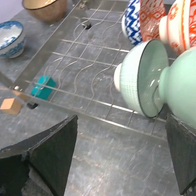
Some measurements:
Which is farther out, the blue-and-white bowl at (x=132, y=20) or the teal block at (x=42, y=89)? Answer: The teal block.
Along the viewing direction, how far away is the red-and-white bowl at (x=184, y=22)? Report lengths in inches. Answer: 9.9 inches.
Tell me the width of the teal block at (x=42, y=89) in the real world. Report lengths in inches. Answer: 1.4 inches.
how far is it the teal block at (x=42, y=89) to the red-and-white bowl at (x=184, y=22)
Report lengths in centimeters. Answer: 29.7 centimeters.
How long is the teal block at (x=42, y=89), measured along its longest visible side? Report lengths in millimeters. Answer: 50 millimeters.
